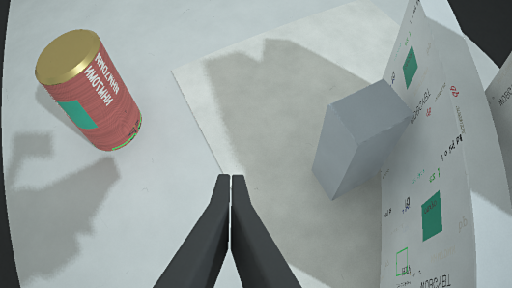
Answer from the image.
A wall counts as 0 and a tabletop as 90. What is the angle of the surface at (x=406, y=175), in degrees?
0°
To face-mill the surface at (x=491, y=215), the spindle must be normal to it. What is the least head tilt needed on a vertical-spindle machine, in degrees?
0°
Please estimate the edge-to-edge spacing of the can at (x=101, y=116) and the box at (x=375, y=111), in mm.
183 mm
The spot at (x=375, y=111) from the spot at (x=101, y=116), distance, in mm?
230 mm
